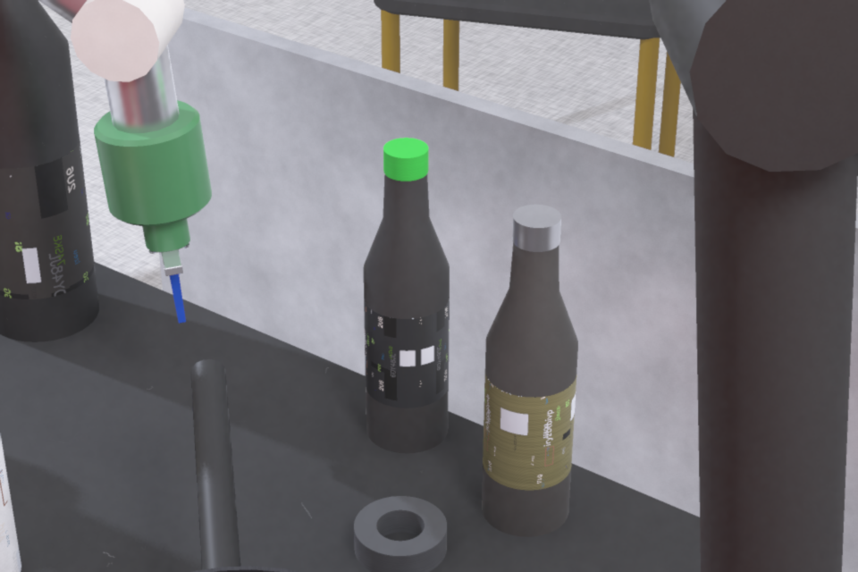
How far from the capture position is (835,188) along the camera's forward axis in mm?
519

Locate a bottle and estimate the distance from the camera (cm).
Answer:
(530, 387), 108.5 cm

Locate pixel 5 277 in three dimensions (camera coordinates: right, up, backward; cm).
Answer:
(-32.9, 0.7, -132.3)

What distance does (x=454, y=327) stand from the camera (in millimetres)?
1515

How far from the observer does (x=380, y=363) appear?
1194 mm

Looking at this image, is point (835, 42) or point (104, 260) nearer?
point (835, 42)

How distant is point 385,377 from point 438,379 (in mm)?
38

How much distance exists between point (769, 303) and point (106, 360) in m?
0.872

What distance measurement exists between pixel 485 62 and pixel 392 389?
223.5 centimetres

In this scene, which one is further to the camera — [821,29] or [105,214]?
[105,214]

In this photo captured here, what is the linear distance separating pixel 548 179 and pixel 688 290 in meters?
0.145

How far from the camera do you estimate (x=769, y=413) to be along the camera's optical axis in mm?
559

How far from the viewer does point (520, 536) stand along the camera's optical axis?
1.149 m

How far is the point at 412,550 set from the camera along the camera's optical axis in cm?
110.8

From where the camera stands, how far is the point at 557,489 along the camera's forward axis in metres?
1.137

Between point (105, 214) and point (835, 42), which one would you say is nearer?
point (835, 42)

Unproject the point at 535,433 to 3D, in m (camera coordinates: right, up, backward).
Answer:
(0.069, -0.096, -1.104)

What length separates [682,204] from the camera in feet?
4.292
